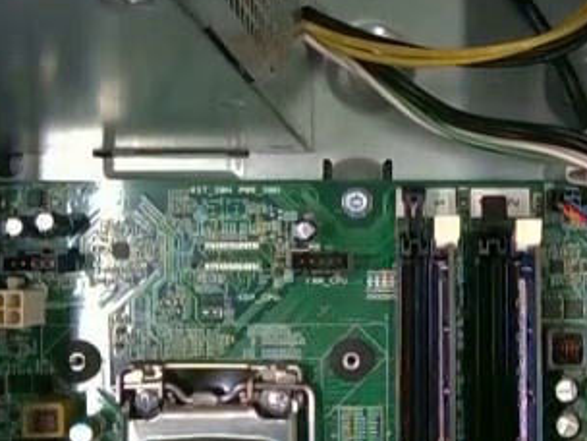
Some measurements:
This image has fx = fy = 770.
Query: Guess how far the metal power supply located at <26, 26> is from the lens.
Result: In this image, the depth of the metal power supply located at <26, 26> is roughly 0.101 meters.
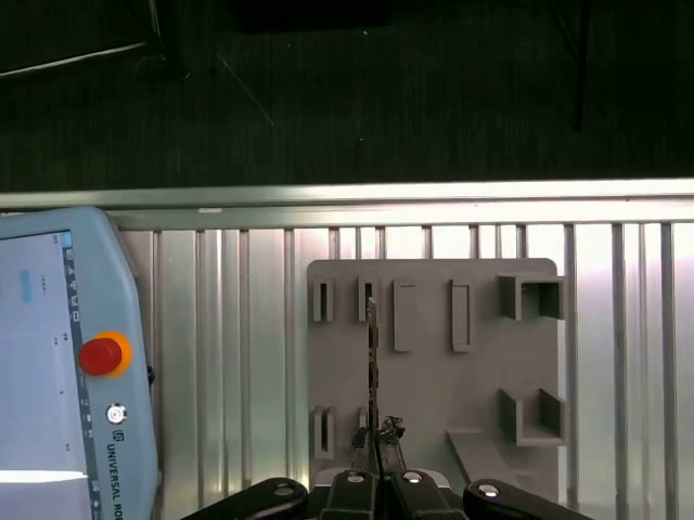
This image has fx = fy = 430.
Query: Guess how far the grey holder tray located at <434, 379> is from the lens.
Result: In this image, the depth of the grey holder tray located at <434, 379> is roughly 0.358 meters.
